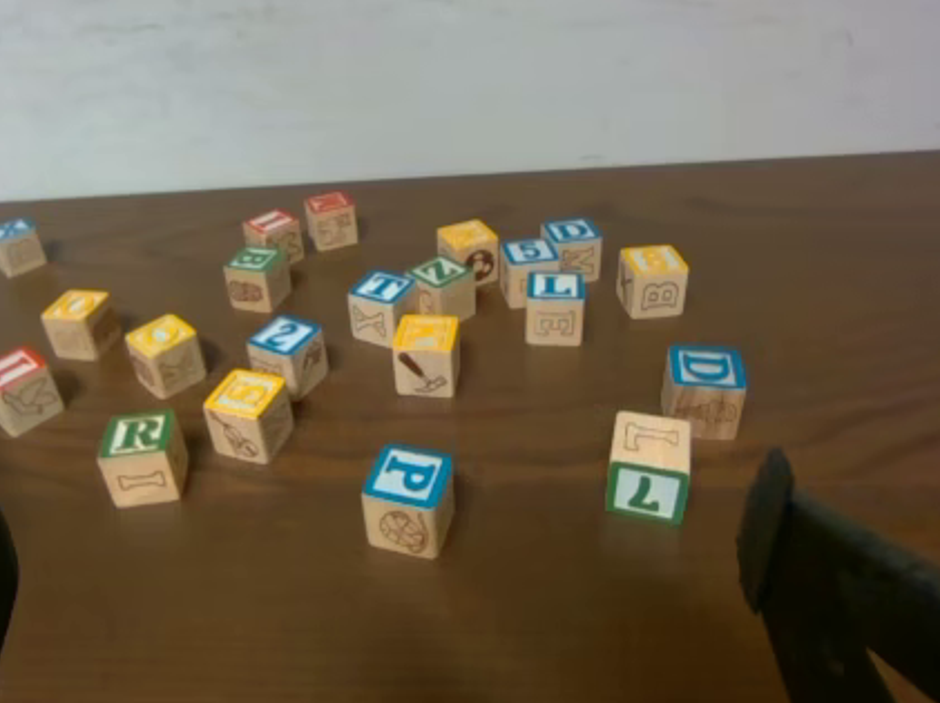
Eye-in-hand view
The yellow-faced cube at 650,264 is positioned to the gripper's right.
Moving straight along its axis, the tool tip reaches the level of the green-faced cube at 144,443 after 19.0 cm.
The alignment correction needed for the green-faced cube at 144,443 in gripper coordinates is 10.1 cm to the left and 11.6 cm down.
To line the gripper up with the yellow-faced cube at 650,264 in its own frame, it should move 15.3 cm to the right and 7.7 cm down.
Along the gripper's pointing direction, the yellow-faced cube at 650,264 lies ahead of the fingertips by 30.6 cm.
